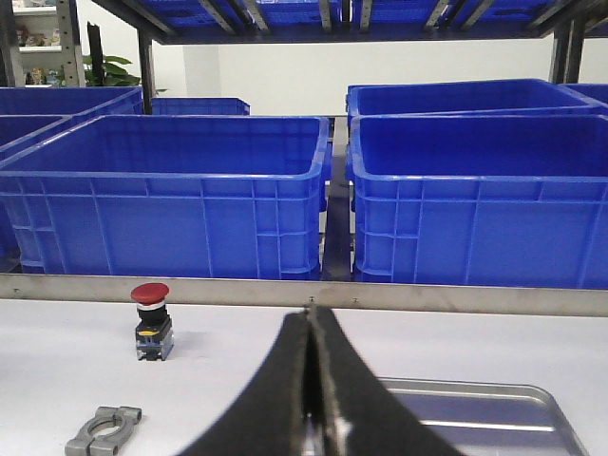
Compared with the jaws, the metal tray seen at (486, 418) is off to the right.
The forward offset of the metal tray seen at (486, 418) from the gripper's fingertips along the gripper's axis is 8.8 inches.
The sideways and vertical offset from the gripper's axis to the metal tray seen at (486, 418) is 6.1 inches right and 9.2 inches down.
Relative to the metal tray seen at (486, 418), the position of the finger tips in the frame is higher.
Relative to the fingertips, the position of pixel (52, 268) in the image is higher.
